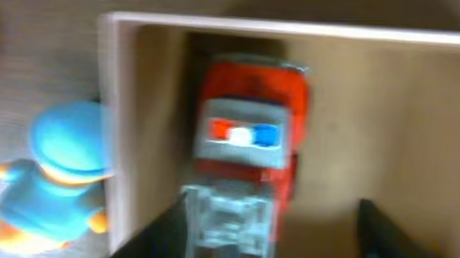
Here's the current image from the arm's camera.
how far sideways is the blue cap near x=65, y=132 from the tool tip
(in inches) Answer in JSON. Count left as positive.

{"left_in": 4.3}

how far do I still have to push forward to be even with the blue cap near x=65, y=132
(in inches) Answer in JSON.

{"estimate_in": 3.0}

